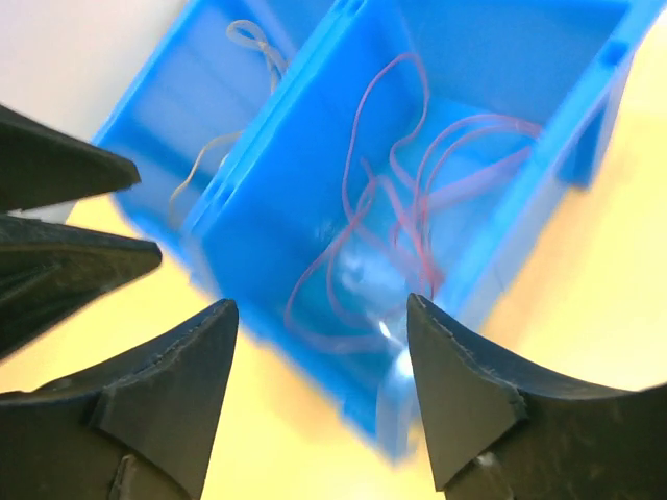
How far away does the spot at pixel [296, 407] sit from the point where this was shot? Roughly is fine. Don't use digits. Two hundred ninety-five millimetres
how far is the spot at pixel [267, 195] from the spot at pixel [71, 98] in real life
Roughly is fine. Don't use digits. Four hundred seven millimetres
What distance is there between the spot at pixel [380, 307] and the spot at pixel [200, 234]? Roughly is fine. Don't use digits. One hundred thirty-one millimetres
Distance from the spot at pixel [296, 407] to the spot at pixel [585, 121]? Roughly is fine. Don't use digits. Two hundred forty-six millimetres
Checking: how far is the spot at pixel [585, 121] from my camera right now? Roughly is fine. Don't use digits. One hundred sixty-four millimetres
